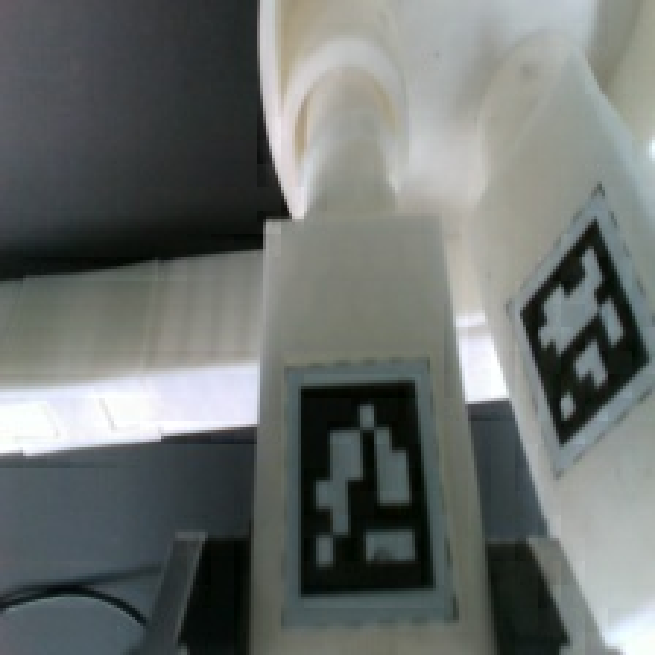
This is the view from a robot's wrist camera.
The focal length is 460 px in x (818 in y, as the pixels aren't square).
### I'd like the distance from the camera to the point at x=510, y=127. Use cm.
12.5

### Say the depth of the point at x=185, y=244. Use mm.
167

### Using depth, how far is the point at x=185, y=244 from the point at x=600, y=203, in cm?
12.9

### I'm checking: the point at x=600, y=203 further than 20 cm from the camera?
nope

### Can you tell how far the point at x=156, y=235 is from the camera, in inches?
6.5

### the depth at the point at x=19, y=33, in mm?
131

